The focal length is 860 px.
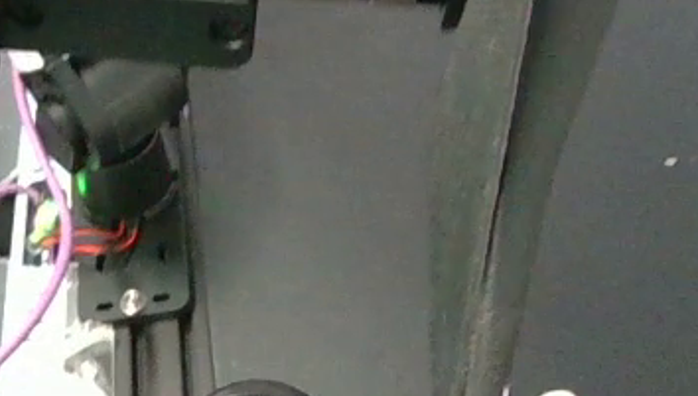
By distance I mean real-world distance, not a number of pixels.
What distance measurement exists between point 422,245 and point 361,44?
19.8 cm

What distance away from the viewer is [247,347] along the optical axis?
0.501m

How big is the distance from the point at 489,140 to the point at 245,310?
411 mm

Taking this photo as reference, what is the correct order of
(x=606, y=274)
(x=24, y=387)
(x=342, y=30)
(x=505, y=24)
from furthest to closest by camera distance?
(x=342, y=30)
(x=606, y=274)
(x=24, y=387)
(x=505, y=24)

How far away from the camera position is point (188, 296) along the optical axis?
512 millimetres

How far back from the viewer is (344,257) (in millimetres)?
541

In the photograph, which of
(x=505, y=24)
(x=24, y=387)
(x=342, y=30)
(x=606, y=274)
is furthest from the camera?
(x=342, y=30)

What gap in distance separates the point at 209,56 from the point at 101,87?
31.2 cm

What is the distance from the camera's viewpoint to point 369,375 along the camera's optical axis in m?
0.490

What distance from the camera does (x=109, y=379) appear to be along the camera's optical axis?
48.3 centimetres

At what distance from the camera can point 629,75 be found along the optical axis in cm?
63.5

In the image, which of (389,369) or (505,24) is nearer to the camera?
(505,24)

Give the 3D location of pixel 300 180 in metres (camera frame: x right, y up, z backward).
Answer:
(-0.035, 0.012, -0.583)

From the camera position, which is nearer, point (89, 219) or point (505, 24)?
point (505, 24)

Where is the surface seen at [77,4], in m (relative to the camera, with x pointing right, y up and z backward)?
(-0.050, 0.036, -0.152)

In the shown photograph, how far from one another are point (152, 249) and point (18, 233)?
3.95 inches

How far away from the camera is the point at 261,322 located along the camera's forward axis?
512mm

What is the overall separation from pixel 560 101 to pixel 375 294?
0.407 m

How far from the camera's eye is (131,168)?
0.514m

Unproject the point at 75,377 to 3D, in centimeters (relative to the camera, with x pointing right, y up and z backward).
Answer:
(-16.0, -10.5, -48.5)

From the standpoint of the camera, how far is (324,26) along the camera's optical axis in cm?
68.6

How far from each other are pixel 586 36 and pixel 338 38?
0.565 meters

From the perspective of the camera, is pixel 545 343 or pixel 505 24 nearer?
pixel 505 24
